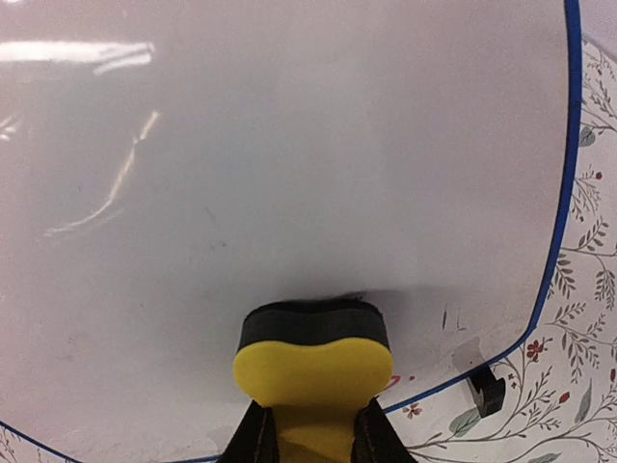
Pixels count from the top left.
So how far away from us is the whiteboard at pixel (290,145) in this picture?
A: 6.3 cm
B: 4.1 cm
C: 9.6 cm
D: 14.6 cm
A
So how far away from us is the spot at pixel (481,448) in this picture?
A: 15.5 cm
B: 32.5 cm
A
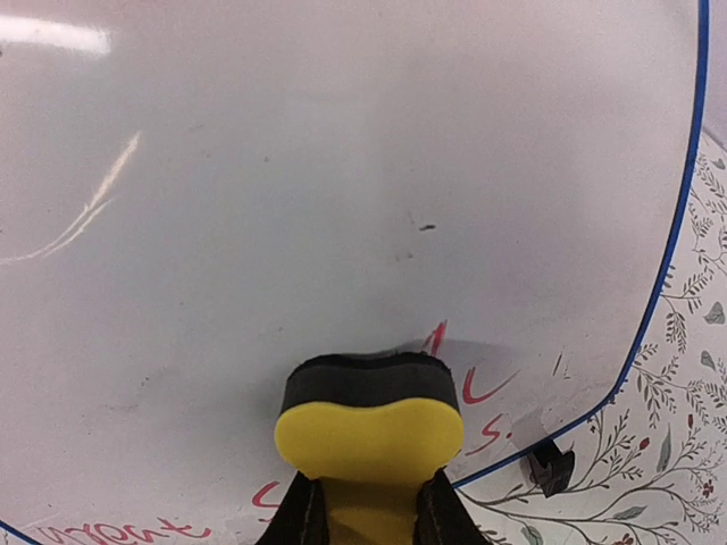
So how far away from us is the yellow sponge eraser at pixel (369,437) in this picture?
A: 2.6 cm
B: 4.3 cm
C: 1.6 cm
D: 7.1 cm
D
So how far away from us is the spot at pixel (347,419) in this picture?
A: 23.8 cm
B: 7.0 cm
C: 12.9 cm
B
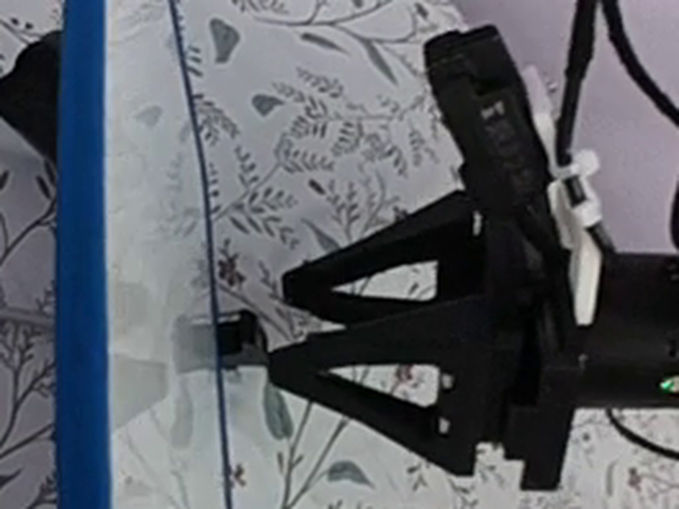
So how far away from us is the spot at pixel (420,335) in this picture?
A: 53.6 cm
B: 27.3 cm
B
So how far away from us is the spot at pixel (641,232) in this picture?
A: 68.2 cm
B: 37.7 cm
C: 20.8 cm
A
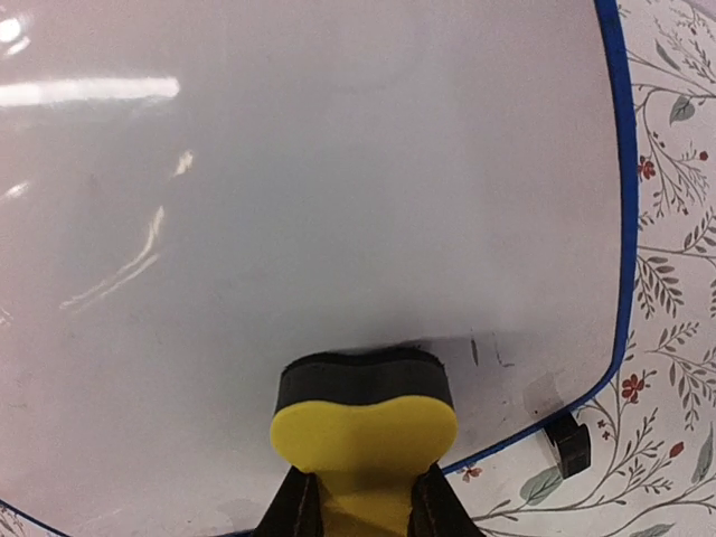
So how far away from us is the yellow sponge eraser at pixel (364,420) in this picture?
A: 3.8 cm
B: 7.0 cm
B
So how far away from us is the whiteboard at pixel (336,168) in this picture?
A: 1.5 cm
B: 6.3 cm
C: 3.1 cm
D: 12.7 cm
B
